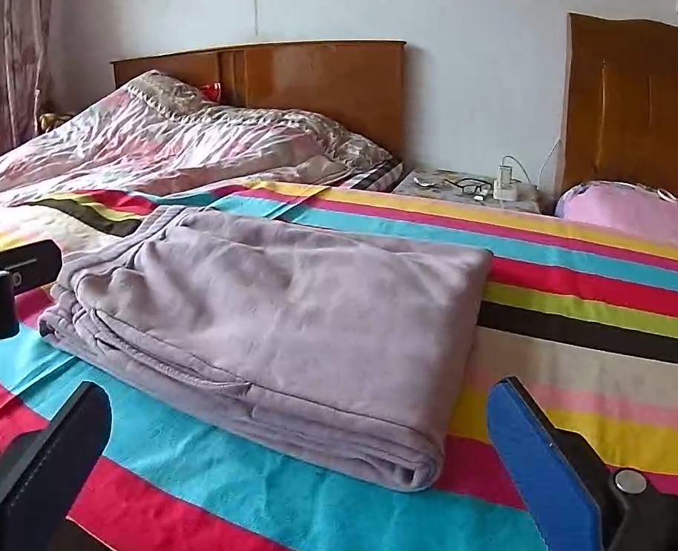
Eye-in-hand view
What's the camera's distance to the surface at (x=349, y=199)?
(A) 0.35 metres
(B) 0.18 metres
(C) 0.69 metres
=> (C)
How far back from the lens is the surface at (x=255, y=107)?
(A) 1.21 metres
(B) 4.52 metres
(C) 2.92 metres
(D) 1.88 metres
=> (D)
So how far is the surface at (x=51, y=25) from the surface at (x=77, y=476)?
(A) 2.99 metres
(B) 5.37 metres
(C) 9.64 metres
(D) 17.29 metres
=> (A)
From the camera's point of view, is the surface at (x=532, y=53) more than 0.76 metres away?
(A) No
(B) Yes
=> (B)
